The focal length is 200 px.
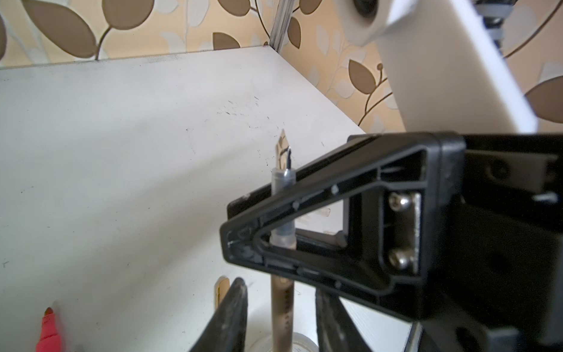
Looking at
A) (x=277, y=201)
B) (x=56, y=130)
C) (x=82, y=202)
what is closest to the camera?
(x=277, y=201)

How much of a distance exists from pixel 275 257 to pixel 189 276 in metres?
0.22

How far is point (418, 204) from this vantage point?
0.212 feet

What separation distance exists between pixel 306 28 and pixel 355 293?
74.9 centimetres

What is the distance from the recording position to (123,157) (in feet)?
1.01

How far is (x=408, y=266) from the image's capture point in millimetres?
70

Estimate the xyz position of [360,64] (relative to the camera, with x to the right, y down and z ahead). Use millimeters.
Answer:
(229, -301, 577)

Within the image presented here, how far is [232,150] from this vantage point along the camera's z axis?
381 millimetres

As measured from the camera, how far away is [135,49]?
455 mm

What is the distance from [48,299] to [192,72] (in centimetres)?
43.7

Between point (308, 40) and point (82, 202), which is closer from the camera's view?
point (82, 202)

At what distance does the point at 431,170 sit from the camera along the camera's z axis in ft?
0.20

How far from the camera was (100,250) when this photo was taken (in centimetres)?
23.6

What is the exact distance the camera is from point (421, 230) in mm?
65

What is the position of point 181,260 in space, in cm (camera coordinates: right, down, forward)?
(-12.8, 10.1, 25.6)

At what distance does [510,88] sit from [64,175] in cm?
41.7

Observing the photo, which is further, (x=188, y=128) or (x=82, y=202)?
(x=188, y=128)

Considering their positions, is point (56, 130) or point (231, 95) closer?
point (56, 130)

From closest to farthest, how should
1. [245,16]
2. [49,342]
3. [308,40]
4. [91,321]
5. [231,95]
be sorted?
[49,342] → [91,321] → [231,95] → [245,16] → [308,40]

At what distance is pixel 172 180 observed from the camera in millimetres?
311

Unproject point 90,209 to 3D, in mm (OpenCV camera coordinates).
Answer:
(-244, 40, 255)

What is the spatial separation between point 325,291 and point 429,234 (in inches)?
1.63

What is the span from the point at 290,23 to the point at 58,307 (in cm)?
80.8
